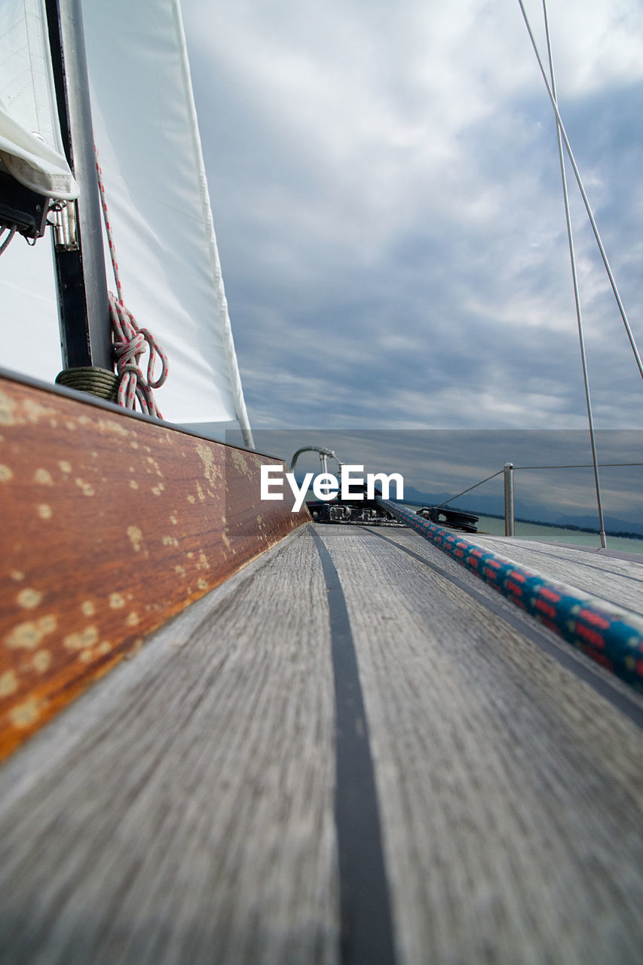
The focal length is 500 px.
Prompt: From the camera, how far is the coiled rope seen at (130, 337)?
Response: Approximately 1.35 meters.

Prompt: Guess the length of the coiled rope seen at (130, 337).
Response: Approximately 0.70 meters.

